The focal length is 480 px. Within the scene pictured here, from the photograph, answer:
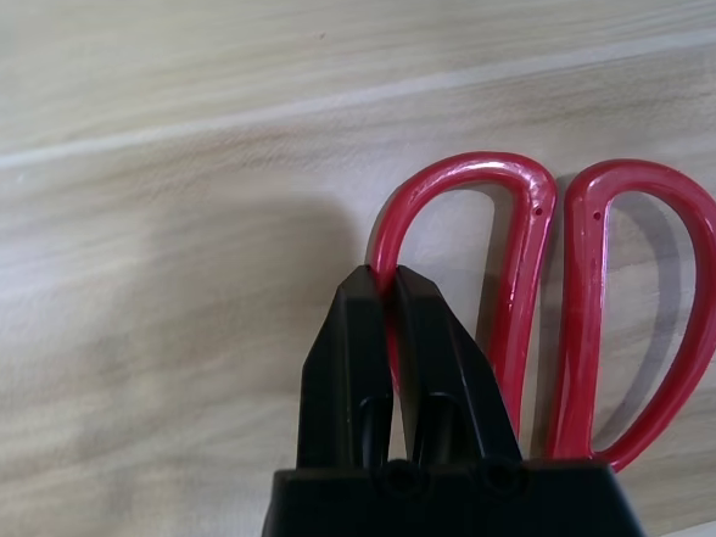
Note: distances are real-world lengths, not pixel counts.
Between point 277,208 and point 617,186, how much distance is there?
103mm

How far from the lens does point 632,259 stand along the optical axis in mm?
150

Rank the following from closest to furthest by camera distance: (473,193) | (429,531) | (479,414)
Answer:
1. (429,531)
2. (479,414)
3. (473,193)

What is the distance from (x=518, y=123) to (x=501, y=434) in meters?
0.105

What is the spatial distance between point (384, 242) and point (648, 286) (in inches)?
3.46

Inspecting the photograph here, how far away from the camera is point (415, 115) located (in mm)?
147

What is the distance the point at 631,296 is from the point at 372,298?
0.302 feet

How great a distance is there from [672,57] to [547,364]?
0.346 ft

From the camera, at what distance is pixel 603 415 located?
15.2cm

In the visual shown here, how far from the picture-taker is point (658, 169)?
0.146 m

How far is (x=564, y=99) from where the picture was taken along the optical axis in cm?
15.0

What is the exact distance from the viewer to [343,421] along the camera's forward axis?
0.082 meters

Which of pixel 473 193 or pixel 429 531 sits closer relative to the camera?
pixel 429 531

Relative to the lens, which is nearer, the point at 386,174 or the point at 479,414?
the point at 479,414

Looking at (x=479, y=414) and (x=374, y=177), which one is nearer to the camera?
(x=479, y=414)

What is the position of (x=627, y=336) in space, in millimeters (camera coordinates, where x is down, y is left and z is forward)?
(22, -87, 152)

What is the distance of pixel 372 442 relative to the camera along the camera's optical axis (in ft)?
0.280

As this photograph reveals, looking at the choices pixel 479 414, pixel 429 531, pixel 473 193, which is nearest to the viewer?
pixel 429 531

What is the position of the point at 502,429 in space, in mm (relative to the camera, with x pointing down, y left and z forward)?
(27, -25, 81)

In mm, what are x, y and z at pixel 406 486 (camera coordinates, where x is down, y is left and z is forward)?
(30, -7, 66)

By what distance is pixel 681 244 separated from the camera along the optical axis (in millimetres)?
153

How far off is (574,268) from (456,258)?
0.121ft

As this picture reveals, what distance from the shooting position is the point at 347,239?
0.492ft
